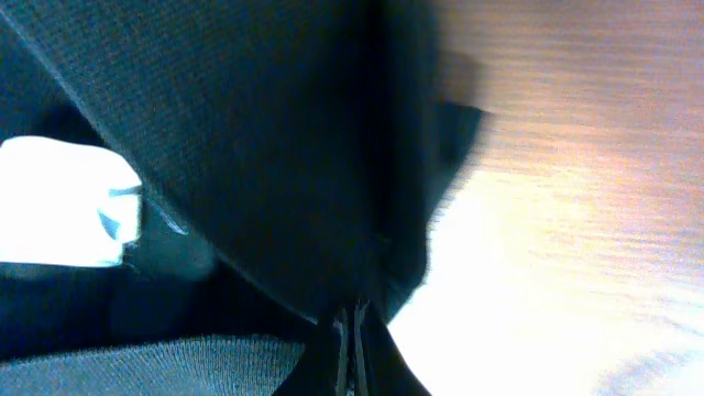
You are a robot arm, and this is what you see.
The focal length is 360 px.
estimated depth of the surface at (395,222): 156 mm.
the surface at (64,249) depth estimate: 178 mm.
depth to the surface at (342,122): 139 mm.
